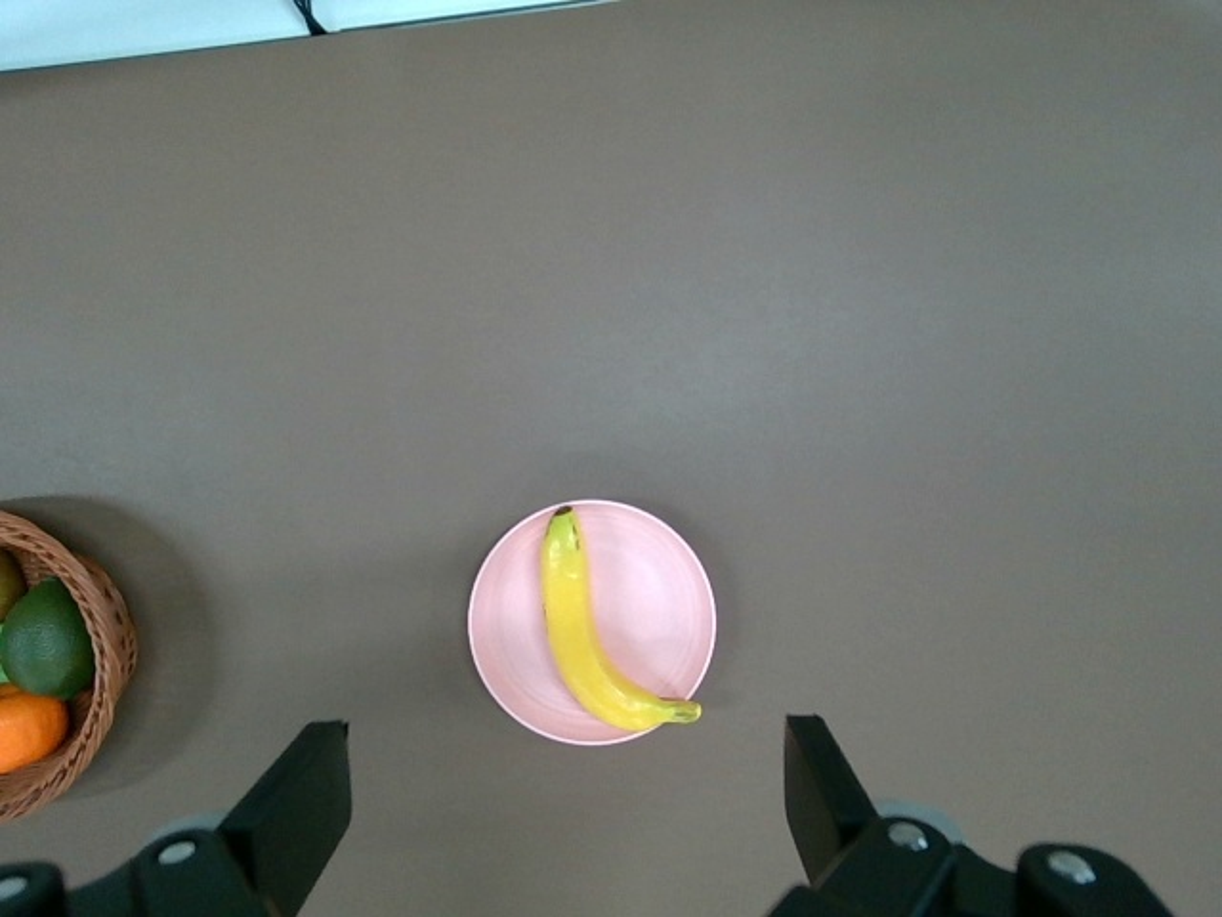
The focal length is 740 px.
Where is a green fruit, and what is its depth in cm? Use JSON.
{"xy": [44, 639], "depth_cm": 53.5}
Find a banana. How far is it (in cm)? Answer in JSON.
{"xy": [592, 677], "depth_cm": 57.4}
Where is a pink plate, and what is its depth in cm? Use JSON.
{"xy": [652, 587], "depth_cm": 60.2}
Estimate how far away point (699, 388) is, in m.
0.606
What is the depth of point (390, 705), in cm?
61.2
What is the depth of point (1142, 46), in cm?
60.0
